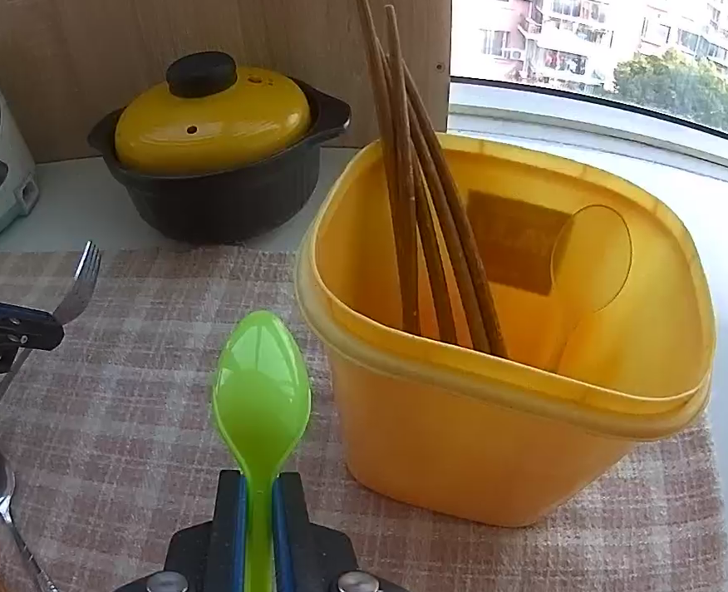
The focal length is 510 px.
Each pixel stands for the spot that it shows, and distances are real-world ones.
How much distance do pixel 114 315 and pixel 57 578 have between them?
0.596ft

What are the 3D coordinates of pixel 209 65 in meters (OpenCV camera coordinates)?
(-0.098, -0.163, 0.319)

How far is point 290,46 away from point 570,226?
29.5 cm

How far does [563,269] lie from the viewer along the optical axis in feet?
0.752

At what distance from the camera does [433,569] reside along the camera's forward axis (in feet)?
0.729

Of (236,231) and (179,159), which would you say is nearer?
(179,159)

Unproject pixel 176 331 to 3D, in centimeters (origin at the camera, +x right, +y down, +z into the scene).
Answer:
(-12.0, 2.2, 31.2)

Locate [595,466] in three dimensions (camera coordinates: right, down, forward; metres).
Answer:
(0.085, 0.056, 0.162)

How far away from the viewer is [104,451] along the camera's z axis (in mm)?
253

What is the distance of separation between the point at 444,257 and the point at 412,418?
3.10 inches

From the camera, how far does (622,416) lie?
0.125m

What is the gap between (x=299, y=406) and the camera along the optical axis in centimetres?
12.4

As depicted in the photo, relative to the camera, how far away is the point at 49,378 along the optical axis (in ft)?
0.932

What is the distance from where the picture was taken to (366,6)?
0.560 ft

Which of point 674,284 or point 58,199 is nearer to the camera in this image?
point 674,284

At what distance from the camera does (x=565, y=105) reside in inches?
20.23

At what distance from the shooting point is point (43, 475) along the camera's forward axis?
0.785ft

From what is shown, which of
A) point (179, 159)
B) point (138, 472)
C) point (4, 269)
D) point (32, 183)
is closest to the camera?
point (138, 472)

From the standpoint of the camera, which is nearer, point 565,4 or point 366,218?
point 366,218

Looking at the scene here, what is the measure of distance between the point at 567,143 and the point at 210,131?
37.4 cm

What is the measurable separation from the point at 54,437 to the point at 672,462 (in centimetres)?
37.8

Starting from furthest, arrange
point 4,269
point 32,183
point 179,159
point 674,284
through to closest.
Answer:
point 32,183 > point 4,269 > point 179,159 > point 674,284

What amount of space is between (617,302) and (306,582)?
192mm
